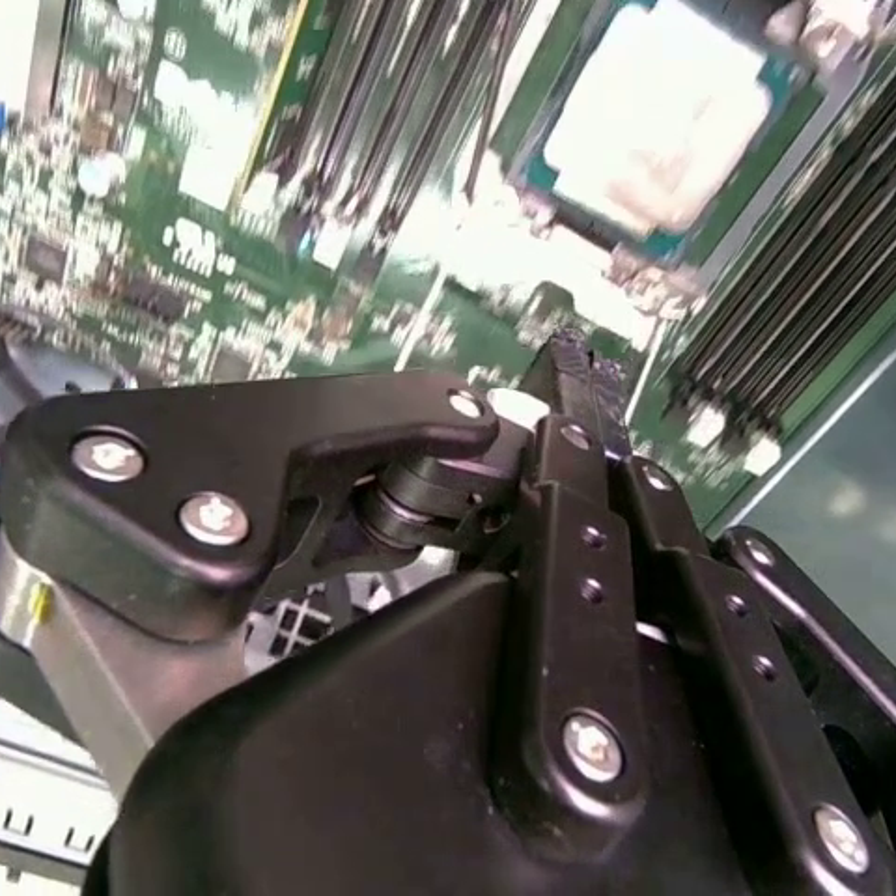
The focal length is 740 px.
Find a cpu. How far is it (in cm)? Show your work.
Location: (661, 111)
Endpoints: (582, 74), (732, 168)
Span in pixels = sqrt((732 - 582)^2 + (168 - 74)^2) = 177 px
Real span: about 4.3 cm
Distance from the camera = focal length * real span / span in pixels = 740 * 4.3 / 177 = 18.0 cm
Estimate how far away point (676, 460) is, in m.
0.240
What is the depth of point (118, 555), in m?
0.065
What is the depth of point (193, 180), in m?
0.196
